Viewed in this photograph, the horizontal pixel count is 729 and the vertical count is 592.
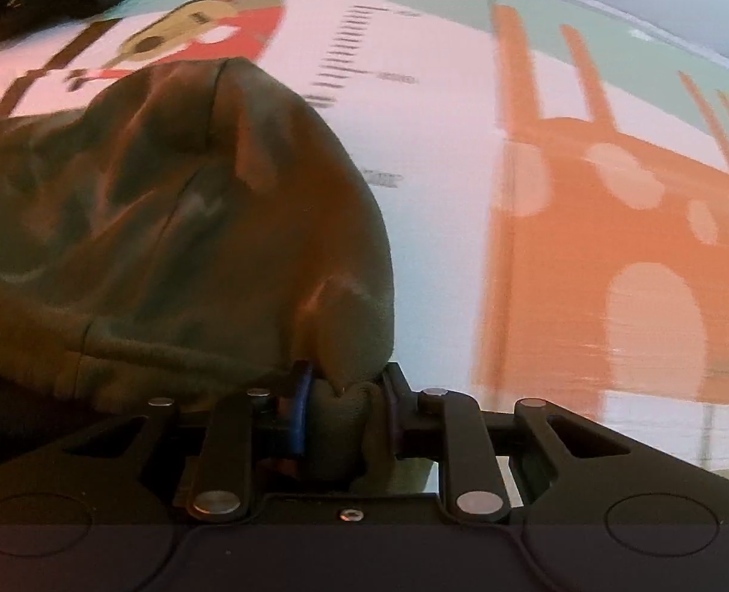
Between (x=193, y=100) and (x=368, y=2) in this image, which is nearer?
(x=193, y=100)

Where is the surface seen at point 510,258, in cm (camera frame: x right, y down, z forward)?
(7.1, -1.8, 21.2)

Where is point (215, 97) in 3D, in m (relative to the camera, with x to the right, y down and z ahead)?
(-0.060, -0.079, 0.162)

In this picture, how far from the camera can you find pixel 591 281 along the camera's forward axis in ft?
0.68

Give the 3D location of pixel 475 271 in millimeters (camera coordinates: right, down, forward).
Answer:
(52, -11, 208)

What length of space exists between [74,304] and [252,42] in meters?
0.24

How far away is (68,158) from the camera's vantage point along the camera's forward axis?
0.16 m

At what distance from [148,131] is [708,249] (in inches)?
12.46

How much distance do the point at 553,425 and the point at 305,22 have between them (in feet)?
1.10

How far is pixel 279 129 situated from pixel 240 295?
0.209 feet

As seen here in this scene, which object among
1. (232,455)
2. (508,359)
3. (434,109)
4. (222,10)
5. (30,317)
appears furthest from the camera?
(222,10)

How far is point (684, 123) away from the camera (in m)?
0.29

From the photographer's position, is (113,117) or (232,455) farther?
(113,117)

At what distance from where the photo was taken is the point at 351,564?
4.8cm

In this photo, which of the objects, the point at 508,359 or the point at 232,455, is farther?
the point at 508,359

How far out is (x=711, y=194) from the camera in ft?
0.82

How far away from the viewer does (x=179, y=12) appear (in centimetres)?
31.1

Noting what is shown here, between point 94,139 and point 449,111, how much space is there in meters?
0.20

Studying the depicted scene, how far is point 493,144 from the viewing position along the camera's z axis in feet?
0.81

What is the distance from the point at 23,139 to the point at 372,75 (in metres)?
0.21

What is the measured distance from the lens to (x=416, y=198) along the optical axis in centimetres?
22.3

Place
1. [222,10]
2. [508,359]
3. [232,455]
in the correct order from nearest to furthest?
[232,455] < [508,359] < [222,10]

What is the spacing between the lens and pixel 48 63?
0.27 m
